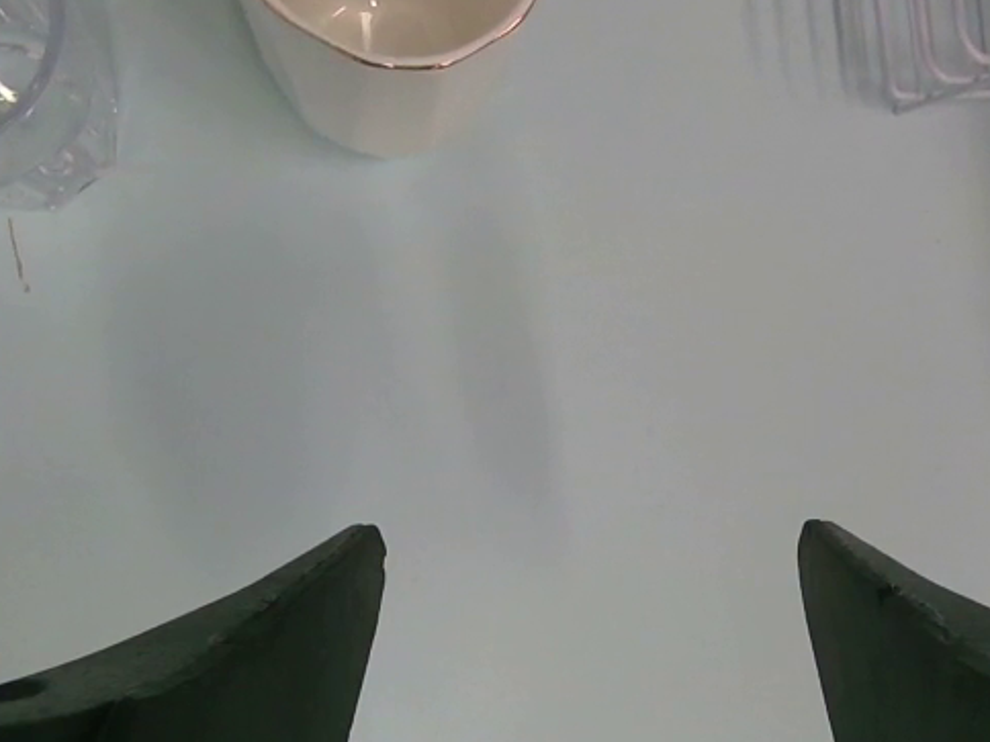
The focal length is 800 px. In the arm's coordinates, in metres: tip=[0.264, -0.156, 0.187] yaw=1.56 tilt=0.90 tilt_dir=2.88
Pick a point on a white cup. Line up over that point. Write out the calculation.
White cup: at (383, 60)
Spot straight below the gripper: (465, 483)
Offset right in the picture ≈ -0.033 m
Offset up in the picture ≈ 0.113 m
Picture right, in the arm's axes = (cos(yaw), sin(yaw)) = (cos(1.56), sin(1.56)) = (0.011, 1.000)
Picture up, in the arm's axes = (-sin(yaw), cos(yaw)) = (-1.000, 0.011)
Move = offset right × picture right + offset up × picture up = -0.033 × (0.011, 1.000) + 0.113 × (-1.000, 0.011) = (-0.113, -0.032) m
Target = tip + move = (0.264, -0.156) + (-0.113, -0.032) = (0.151, -0.188) m
Length of the move = √((-0.113)² + (-0.032)²) = 0.117 m
Lined up before the move (within 0.02 m)? 0.117 ≥ 0.02, so no
